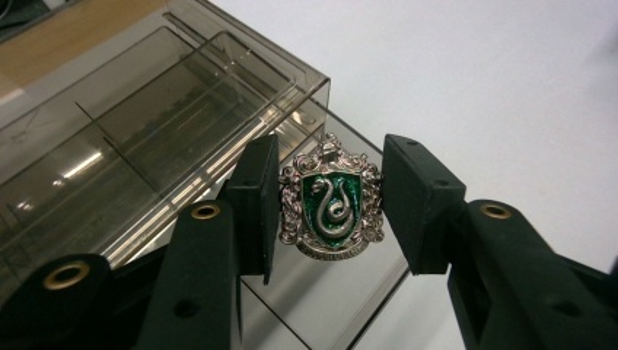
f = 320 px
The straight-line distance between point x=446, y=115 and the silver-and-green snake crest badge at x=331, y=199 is 20.8 cm.
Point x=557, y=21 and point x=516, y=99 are 11.7 cm apart.
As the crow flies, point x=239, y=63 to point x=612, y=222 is 26.9 cm.
